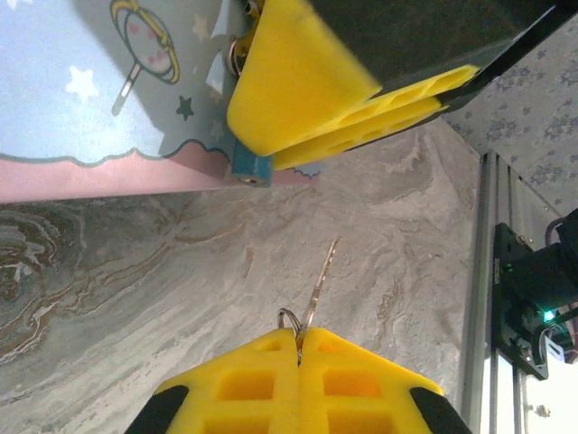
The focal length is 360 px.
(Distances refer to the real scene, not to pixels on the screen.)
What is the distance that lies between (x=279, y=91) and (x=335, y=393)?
0.227ft

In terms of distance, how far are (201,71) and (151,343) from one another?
0.470ft

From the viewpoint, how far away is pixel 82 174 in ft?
0.249

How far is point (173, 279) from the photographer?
0.677ft

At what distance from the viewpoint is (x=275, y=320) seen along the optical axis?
22.8 cm

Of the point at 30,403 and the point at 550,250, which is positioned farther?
the point at 550,250

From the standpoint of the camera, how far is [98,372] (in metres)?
0.164

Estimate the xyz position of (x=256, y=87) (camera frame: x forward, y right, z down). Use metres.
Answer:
(0.089, -0.009, -0.033)

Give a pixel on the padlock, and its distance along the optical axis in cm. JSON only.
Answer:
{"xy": [249, 167], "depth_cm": 9.9}

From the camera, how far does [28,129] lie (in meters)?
0.066

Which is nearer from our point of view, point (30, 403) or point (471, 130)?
point (30, 403)

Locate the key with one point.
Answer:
[321, 276]

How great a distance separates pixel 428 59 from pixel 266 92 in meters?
0.038

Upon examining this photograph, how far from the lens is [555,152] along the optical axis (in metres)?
0.595

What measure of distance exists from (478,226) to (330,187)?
24.0 cm

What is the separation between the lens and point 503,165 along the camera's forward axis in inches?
24.63

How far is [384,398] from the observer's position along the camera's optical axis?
0.061m

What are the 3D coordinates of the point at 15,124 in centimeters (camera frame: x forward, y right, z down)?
(6.4, -5.1, -1.7)

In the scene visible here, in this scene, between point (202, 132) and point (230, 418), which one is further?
point (202, 132)
